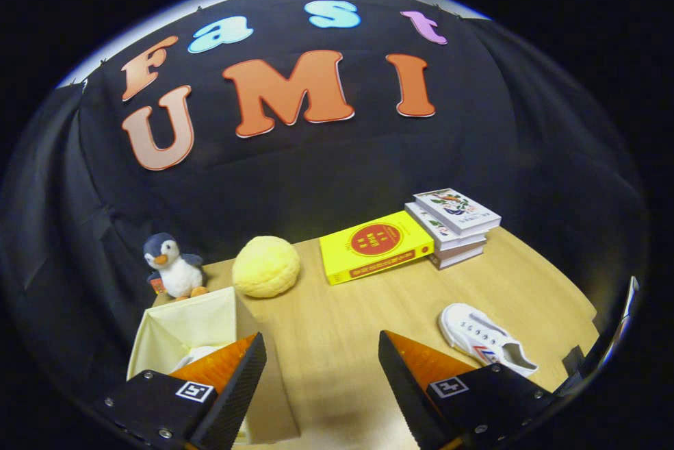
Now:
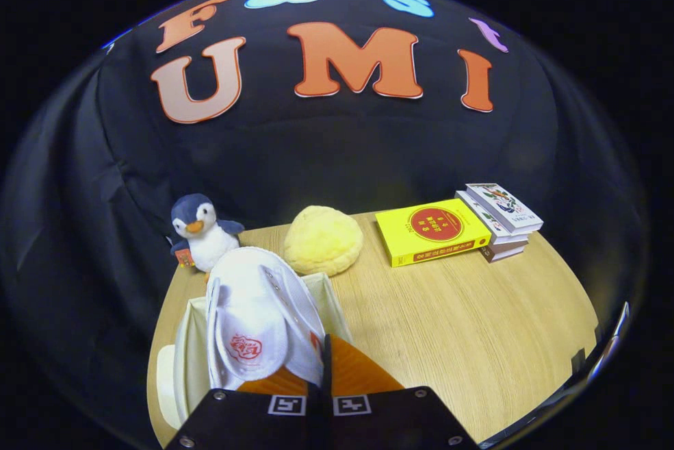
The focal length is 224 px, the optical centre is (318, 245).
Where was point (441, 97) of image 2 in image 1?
[376, 111]
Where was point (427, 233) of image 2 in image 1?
[364, 250]
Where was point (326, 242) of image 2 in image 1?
[261, 266]
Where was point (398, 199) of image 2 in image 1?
[347, 219]
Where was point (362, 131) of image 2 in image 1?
[301, 161]
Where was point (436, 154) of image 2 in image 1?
[380, 170]
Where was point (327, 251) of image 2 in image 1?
[261, 273]
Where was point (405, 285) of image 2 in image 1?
[342, 300]
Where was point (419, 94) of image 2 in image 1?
[350, 113]
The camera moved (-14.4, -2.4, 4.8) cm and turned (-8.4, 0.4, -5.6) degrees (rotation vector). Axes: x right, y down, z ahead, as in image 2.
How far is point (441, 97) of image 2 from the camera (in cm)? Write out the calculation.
Same point in image 1: (376, 111)
Lens distortion: too large to triangulate
Estimated depth ≈ 43.7 cm
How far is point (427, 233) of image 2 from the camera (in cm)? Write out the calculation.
Same point in image 1: (364, 250)
Lens distortion: too large to triangulate
Estimated depth ≈ 47.5 cm
